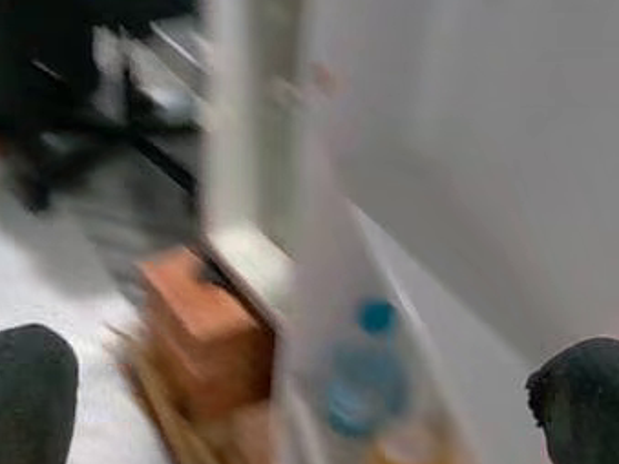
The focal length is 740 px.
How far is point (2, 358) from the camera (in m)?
0.085
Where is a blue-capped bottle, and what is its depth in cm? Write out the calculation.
Pixel: (367, 375)
Endpoints: (365, 300), (365, 437)
Span in the image = 437 - 300 = 137 px
Real span: about 10.6 cm
Distance from the camera = focal length * real span / span in the image = 740 * 10.6 / 137 = 57.3 cm
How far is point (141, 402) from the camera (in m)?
1.106
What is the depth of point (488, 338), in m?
0.366
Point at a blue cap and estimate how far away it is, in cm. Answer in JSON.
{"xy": [377, 324], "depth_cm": 53.9}
